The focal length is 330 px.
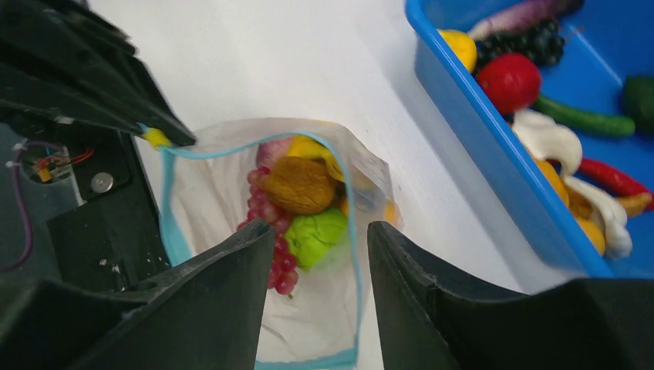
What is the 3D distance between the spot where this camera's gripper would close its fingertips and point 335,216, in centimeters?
17.9

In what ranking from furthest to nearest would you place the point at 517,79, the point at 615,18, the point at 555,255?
1. the point at 615,18
2. the point at 517,79
3. the point at 555,255

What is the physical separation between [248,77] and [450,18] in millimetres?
290

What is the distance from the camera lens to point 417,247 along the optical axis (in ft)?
0.344

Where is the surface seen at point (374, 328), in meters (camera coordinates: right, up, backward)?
(0.060, -0.173, -0.395)

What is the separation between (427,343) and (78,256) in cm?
50.2

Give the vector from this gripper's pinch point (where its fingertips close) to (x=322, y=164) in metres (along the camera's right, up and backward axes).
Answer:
(0.001, 0.036, -0.173)

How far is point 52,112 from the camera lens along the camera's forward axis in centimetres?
19.3

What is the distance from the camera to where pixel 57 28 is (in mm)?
172

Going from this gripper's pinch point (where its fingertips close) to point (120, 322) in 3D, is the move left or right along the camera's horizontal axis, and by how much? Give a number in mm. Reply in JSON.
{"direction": "left", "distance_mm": 26}

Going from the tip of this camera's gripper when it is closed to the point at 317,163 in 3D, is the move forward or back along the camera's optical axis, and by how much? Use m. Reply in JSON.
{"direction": "forward", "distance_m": 0.174}

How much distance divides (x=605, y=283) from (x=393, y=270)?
0.064 metres

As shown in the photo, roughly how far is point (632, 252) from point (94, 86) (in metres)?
0.547

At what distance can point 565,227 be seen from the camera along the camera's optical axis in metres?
0.295

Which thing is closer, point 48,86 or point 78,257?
point 48,86

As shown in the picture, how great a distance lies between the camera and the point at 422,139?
455 millimetres

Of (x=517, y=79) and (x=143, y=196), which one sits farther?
(x=143, y=196)

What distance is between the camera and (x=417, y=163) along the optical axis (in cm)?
44.7

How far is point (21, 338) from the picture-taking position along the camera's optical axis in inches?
1.24

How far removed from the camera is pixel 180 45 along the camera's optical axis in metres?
0.513

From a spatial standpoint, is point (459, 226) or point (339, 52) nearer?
point (459, 226)

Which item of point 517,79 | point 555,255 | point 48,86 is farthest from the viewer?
point 517,79

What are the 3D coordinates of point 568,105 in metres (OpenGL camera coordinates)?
(0.318, 0.101, -0.428)

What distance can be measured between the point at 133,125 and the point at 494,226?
16.09 inches

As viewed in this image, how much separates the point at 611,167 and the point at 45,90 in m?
0.553

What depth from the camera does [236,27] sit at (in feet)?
1.699

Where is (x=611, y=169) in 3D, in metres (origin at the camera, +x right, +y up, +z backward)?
(0.350, 0.016, -0.400)
